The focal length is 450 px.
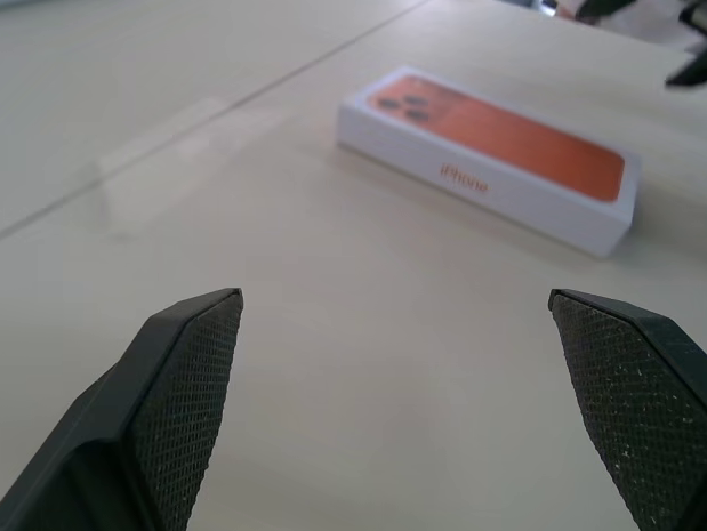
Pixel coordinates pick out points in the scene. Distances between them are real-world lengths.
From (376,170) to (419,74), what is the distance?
4.04 inches

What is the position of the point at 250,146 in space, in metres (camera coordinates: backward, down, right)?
(-0.294, -0.077, -0.067)

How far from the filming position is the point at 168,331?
72 mm

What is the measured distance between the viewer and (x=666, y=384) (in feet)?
0.212

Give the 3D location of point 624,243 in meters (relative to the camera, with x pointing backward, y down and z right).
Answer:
(-0.277, -0.013, 0.168)

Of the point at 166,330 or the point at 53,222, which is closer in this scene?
the point at 166,330

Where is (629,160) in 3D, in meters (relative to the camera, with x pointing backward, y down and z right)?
(-0.296, -0.070, 0.184)

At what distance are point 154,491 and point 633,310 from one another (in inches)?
3.27

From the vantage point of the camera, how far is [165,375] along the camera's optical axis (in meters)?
0.064

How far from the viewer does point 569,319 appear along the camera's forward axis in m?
0.094

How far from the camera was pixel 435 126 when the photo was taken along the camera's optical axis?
28.4 centimetres

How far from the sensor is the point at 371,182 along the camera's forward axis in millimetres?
283

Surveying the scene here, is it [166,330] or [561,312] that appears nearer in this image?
[166,330]

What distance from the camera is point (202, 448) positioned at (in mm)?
75

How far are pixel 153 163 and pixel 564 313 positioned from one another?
0.248 meters

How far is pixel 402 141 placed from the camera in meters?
0.283

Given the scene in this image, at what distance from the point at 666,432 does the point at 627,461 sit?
0.039ft

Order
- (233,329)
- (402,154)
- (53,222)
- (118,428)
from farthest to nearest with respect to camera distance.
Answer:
(402,154) → (53,222) → (233,329) → (118,428)

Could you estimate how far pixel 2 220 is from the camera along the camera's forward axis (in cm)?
21.8

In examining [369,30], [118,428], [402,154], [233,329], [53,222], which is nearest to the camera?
[118,428]

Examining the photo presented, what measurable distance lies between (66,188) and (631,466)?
27.2 centimetres

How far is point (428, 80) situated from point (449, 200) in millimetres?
115

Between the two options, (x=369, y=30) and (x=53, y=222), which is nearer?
(x=53, y=222)
